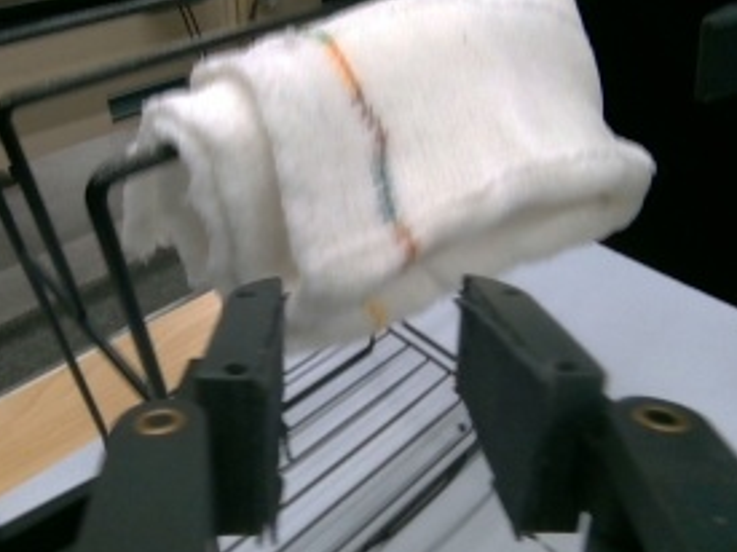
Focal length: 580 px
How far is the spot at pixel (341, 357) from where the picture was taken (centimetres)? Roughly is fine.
43 centimetres
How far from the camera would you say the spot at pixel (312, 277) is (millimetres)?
130 millimetres
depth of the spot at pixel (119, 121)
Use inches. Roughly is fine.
53 inches
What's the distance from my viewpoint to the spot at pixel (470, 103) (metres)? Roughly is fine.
0.15 metres
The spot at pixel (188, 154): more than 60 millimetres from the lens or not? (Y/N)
Y
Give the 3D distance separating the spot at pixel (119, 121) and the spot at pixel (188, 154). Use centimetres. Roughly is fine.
140 centimetres
